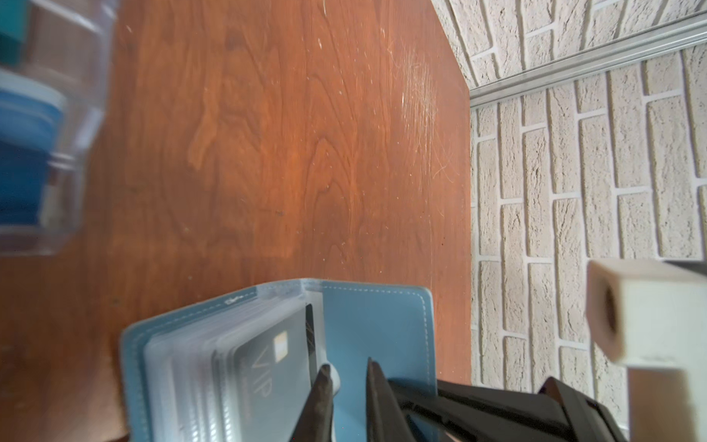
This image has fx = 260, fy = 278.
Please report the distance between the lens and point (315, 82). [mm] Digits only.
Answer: 190
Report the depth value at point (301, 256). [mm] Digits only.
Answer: 170
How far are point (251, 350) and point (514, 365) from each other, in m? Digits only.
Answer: 0.615
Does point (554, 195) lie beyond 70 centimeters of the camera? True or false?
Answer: False
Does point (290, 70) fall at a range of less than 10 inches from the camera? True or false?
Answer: True
